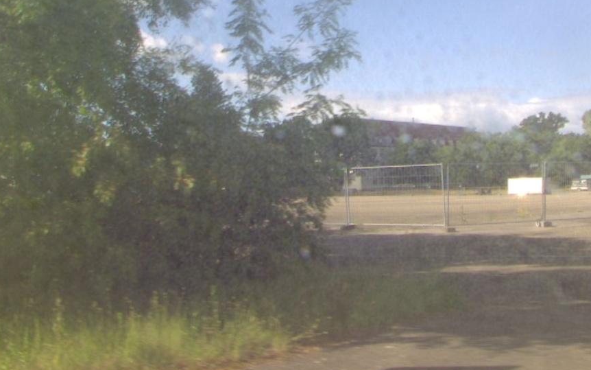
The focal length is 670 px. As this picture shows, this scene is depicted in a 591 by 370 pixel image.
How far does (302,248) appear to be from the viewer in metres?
7.79

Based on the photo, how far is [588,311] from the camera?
25.4 feet

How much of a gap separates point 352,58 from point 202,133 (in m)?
2.86

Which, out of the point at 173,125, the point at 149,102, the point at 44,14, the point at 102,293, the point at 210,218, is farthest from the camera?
the point at 149,102

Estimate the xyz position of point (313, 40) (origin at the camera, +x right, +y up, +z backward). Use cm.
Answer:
(23, 186, -901)

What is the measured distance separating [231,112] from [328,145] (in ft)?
6.33

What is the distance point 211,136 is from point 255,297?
2.03m

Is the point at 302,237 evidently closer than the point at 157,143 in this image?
Yes

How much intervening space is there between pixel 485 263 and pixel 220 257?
639 cm

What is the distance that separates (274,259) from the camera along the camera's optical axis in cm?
812

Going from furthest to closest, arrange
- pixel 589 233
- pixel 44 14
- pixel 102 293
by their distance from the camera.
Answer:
pixel 589 233 → pixel 102 293 → pixel 44 14

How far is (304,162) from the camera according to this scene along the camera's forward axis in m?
8.83

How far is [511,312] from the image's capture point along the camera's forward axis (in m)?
7.77

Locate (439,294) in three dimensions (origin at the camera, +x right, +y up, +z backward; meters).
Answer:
(1.72, -1.26, -8.13)

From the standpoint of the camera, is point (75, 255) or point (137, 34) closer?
point (75, 255)

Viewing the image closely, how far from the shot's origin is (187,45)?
8210 mm

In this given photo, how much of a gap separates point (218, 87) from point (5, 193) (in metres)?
3.54

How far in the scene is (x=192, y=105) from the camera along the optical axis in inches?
342

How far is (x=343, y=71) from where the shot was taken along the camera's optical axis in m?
9.84

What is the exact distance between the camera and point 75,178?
22.3 ft

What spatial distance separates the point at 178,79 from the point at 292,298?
2.96m

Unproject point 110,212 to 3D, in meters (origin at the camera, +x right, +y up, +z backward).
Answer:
(-1.86, -0.27, -6.71)

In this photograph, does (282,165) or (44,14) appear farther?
(282,165)
